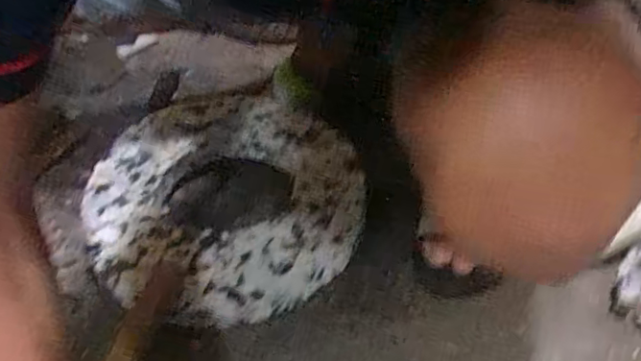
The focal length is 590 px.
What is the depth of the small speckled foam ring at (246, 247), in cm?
67.8
